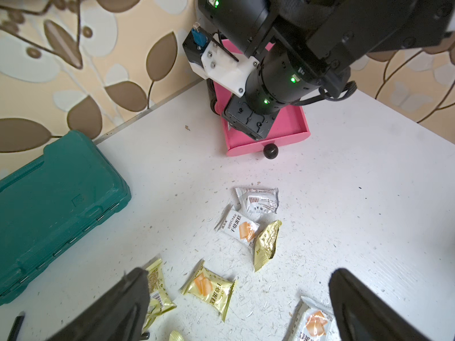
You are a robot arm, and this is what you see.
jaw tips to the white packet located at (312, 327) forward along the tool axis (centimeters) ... 9.1
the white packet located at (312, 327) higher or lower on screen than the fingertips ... lower
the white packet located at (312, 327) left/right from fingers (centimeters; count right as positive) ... +10.8
